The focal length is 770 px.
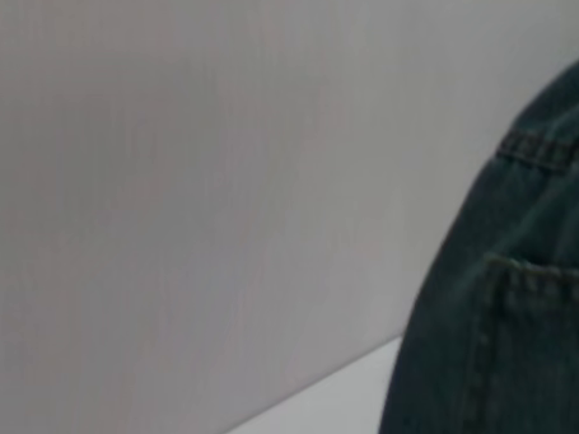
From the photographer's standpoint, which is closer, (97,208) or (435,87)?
(97,208)

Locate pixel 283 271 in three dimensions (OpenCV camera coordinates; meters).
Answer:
(-0.004, 0.034, 0.483)

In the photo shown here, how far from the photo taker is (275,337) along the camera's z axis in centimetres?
49.0

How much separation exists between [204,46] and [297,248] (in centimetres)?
15.1

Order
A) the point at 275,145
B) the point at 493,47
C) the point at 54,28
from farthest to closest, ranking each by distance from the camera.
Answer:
the point at 493,47, the point at 275,145, the point at 54,28

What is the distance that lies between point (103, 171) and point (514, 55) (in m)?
0.418

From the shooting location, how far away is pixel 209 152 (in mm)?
414

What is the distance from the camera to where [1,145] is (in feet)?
1.068

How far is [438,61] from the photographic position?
56.8 cm

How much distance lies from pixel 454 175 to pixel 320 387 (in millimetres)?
208

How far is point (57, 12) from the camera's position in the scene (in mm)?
331

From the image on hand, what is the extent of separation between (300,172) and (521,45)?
288 mm

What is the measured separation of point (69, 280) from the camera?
36.4cm

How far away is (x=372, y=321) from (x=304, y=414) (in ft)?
0.348

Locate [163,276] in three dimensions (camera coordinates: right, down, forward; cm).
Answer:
(-6.6, 3.1, 40.9)

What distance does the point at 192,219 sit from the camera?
416mm

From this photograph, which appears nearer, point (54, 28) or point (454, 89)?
point (54, 28)

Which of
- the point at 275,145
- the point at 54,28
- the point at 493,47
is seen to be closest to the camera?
the point at 54,28

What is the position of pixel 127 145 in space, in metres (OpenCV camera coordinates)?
(-0.078, -0.034, 0.373)

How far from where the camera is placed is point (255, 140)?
439 mm

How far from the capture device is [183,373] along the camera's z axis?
434 mm

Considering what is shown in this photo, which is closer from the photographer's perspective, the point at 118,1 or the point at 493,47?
the point at 118,1

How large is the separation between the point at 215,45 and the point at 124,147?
75mm
